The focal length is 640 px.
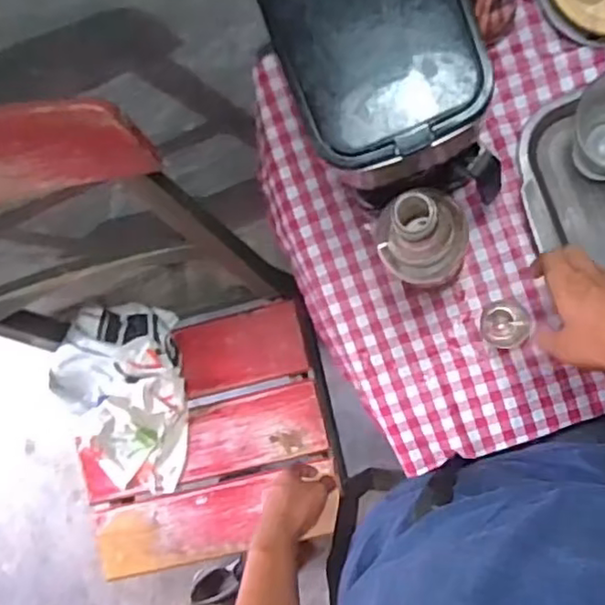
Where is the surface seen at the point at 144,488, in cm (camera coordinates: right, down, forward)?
(-24.2, 30.0, 101.8)

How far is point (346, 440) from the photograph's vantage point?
1.27 m

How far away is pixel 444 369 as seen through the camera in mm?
678

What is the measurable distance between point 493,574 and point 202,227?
528 mm

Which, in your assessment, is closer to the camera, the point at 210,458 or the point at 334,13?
the point at 334,13

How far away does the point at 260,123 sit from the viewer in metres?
0.74

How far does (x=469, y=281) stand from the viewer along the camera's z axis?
2.203ft

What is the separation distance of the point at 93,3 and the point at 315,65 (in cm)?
21.6

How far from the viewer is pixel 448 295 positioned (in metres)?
0.68

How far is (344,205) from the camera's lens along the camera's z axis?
704mm

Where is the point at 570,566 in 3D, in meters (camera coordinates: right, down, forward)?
(0.149, 0.146, 0.327)

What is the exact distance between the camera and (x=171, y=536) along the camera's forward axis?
3.333ft

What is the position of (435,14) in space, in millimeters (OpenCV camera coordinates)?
(93, -190, 443)

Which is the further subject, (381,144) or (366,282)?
(366,282)

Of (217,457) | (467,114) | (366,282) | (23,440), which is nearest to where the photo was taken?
(467,114)

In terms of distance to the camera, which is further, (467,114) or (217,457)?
(217,457)

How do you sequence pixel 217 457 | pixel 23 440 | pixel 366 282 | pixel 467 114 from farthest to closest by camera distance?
pixel 23 440, pixel 217 457, pixel 366 282, pixel 467 114

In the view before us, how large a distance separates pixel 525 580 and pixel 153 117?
0.66 meters

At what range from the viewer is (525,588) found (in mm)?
313

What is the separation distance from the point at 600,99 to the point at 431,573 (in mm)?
499

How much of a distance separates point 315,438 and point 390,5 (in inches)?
26.28

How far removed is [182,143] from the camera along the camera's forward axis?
2.975 feet

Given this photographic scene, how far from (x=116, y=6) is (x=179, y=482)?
69.2cm
